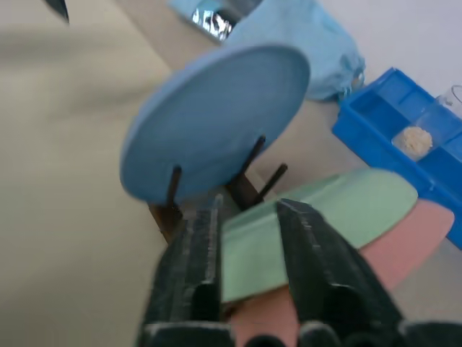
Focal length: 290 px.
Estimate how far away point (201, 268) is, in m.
0.062
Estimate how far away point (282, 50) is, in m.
0.203
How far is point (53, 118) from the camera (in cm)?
32.9
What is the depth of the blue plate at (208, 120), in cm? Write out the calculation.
Physical span: about 17.1 cm
Endpoints: (127, 191), (292, 48)
Span in the image = sqrt((292 - 127)^2 + (191 - 48)^2) = 218 px
Distance from the camera = focal length * physical span / span in the image = 290 * 17.1 / 218 = 22.7 cm
